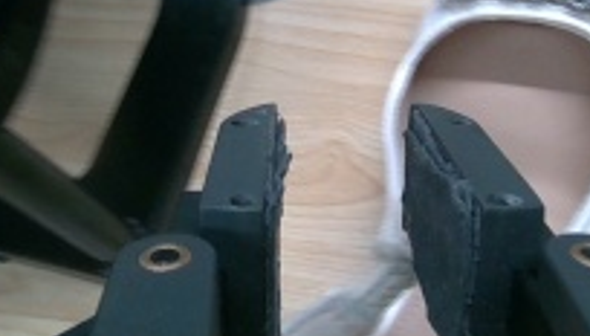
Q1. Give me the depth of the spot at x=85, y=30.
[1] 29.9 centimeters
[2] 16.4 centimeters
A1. [1] 29.9 centimeters

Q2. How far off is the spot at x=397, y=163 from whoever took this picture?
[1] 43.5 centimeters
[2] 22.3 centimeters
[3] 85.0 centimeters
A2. [2] 22.3 centimeters

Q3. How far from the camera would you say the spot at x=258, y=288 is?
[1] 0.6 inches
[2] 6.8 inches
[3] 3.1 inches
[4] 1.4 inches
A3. [3] 3.1 inches

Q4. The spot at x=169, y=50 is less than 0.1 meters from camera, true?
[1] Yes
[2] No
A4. [2] No

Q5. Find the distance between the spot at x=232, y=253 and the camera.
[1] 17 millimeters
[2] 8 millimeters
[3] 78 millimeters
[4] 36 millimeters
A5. [3] 78 millimeters

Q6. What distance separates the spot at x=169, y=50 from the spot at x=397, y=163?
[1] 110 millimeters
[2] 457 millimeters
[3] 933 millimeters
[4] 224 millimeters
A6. [1] 110 millimeters

